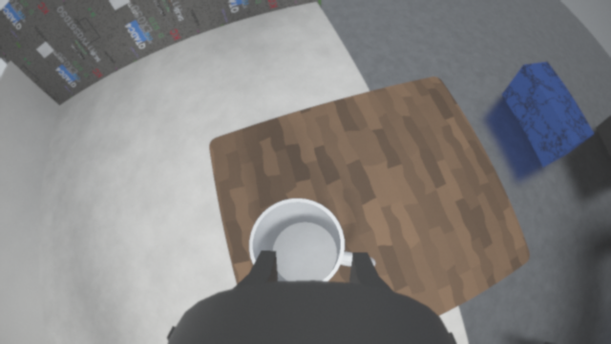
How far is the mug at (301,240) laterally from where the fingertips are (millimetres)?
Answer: left 17 millimetres
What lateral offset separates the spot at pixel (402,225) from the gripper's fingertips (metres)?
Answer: right 0.114 metres
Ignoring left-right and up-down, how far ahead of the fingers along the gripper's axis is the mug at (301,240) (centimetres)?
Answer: 18.9 centimetres
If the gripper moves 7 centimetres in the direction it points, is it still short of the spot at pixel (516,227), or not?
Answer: yes
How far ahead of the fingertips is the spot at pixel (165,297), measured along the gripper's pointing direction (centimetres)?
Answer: 13.6 centimetres
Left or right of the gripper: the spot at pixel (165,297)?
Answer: left
